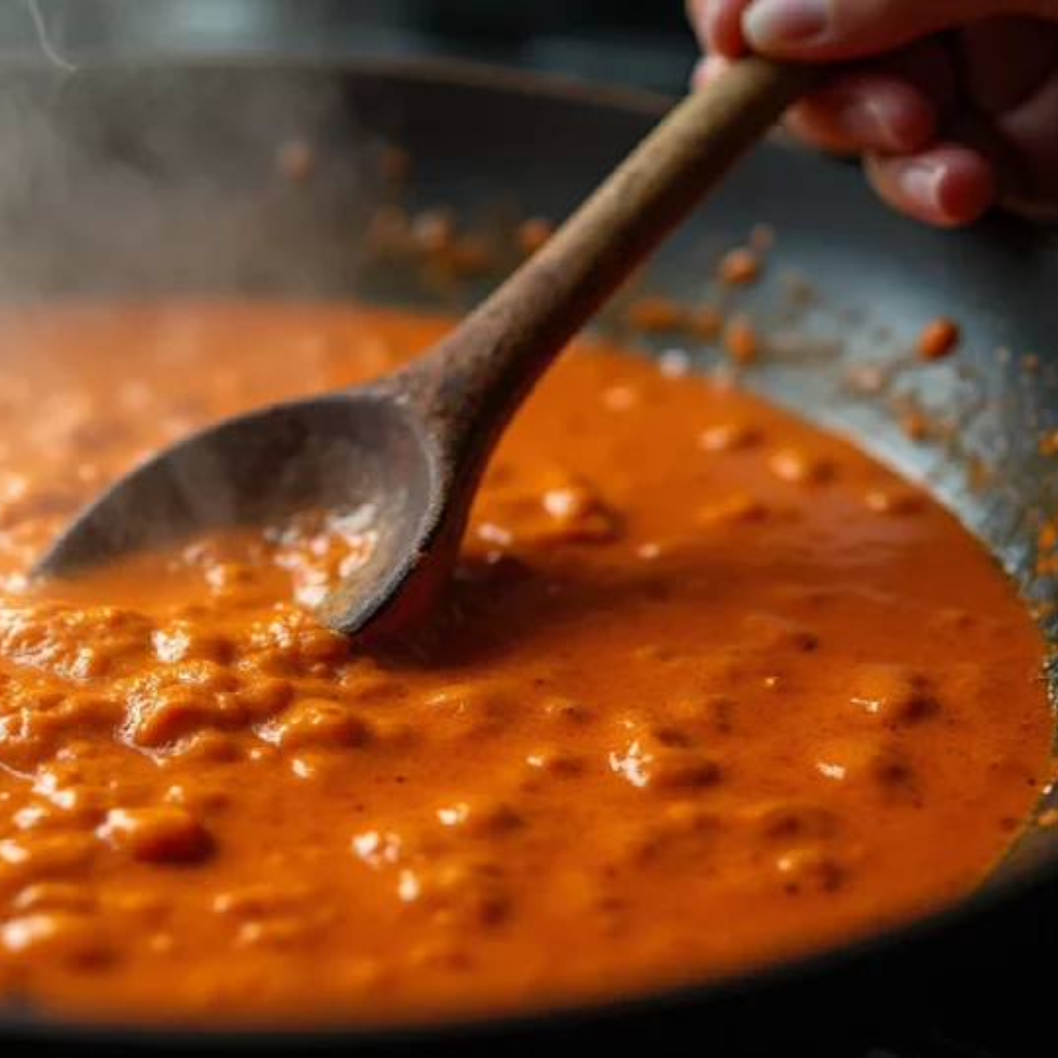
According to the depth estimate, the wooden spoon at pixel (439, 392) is 391 millimeters from the camera.
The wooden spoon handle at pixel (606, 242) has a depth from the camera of 399 millimeters.
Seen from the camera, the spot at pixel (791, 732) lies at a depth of 363 millimeters.
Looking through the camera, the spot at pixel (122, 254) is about 492 millimeters away.
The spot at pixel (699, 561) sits 403 millimeters from the camera.
